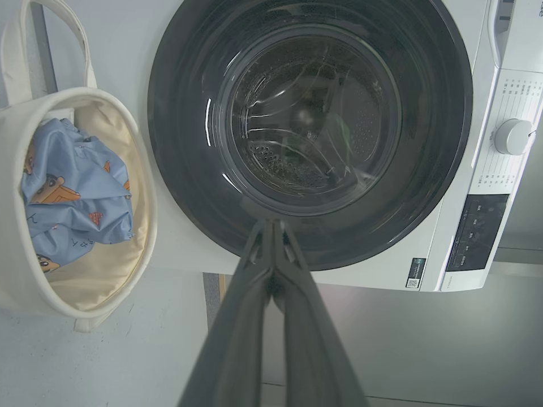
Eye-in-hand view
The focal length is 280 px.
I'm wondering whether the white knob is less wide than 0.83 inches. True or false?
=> False.
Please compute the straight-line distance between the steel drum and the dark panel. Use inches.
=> 14.6
